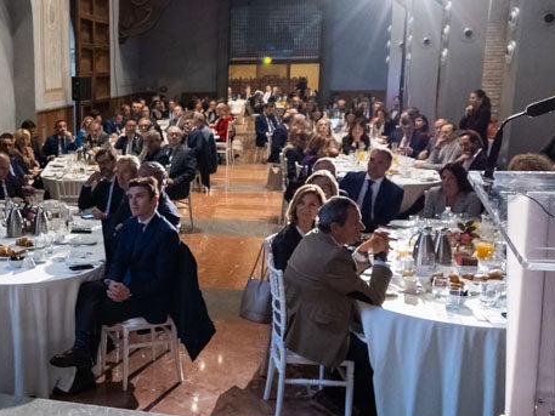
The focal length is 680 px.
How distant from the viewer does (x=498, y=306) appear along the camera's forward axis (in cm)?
374

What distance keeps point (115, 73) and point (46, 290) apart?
13633 mm

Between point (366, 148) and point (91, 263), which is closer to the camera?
point (91, 263)

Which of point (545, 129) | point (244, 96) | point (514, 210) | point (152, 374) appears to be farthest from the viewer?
point (244, 96)

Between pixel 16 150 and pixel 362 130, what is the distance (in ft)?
17.0

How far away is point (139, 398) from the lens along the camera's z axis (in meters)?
4.17

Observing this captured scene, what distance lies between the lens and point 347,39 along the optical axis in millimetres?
23669

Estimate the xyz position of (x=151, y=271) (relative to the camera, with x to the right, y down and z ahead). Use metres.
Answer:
(-0.81, 0.40, 4.22)

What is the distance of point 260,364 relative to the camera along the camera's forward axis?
4.81 metres

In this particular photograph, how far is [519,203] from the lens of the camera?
5.96 ft

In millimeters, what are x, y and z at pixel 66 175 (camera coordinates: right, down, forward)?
(-2557, -400, 7859)

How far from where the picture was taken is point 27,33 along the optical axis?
1034cm

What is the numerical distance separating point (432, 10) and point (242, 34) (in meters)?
9.48

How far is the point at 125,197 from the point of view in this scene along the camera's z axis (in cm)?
529

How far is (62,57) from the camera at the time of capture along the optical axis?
1189cm

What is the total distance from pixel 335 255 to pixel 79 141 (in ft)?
25.9

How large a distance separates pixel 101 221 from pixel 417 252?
2594mm

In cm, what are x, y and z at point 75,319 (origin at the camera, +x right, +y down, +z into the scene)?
(-128, 71, 413)

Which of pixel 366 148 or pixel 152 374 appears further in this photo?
pixel 366 148

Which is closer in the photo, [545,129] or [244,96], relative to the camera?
[545,129]

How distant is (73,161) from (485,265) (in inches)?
234

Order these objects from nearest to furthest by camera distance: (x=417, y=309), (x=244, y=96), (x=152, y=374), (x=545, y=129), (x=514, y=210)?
1. (x=514, y=210)
2. (x=417, y=309)
3. (x=152, y=374)
4. (x=545, y=129)
5. (x=244, y=96)

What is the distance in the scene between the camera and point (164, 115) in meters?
17.2
